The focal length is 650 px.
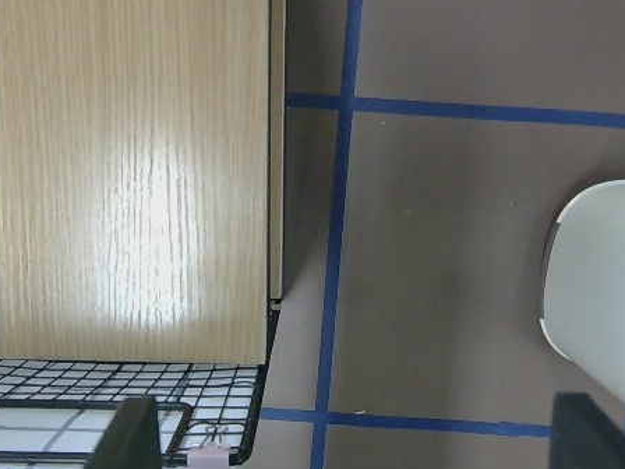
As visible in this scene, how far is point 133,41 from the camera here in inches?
15.88

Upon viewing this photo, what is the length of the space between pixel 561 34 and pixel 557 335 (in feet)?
0.697

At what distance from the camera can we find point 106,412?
35.7 cm

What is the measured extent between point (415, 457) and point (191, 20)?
1.154 ft

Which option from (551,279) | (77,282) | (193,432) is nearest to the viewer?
(193,432)

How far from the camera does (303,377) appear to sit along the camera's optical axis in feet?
1.580

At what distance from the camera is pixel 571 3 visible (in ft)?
1.525

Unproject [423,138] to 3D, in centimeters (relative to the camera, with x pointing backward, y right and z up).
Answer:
(-47.0, 8.0, 6.9)

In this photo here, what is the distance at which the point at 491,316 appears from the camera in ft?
1.577

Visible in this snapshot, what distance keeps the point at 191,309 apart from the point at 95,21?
0.191 m

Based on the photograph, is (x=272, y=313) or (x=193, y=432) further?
(x=272, y=313)

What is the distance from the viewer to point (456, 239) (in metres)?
0.476

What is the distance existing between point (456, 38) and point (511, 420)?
284 millimetres

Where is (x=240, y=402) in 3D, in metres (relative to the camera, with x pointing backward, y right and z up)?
(-0.381, -0.043, -0.100)

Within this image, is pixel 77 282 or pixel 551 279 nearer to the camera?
pixel 77 282

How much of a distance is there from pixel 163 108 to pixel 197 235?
0.278 ft

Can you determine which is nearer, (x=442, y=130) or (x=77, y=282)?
(x=77, y=282)

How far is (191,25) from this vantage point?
1.386 ft

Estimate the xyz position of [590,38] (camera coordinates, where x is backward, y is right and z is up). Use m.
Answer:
(-0.467, 0.197, 0.139)

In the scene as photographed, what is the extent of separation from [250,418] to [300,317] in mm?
136

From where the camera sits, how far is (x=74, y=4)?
0.388 meters

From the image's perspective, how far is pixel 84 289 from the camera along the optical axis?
0.408 metres

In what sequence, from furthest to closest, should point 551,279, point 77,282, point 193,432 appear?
point 551,279, point 77,282, point 193,432
